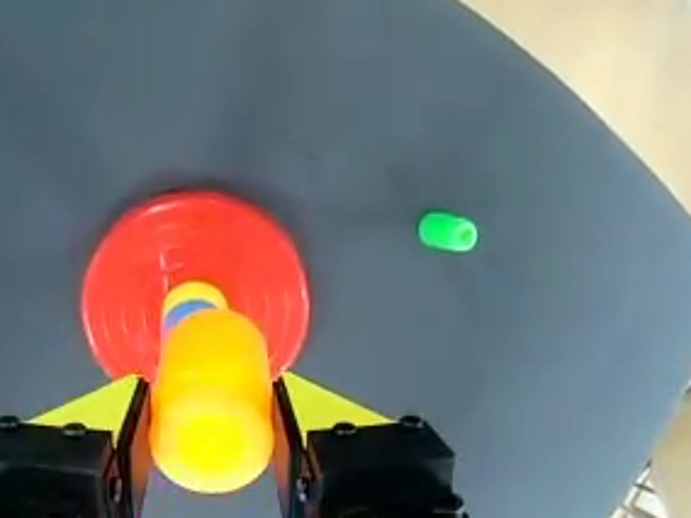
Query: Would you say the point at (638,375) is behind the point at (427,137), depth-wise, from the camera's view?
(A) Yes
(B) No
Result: A
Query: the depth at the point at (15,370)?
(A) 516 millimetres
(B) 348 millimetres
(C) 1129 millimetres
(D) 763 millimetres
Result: B
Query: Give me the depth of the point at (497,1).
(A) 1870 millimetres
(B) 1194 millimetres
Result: B
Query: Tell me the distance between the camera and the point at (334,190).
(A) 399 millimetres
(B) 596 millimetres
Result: A
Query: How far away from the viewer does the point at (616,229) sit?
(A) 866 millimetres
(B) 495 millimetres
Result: B
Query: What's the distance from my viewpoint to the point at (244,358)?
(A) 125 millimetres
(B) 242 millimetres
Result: A
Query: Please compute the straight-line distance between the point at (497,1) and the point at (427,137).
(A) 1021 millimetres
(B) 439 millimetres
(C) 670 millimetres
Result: A
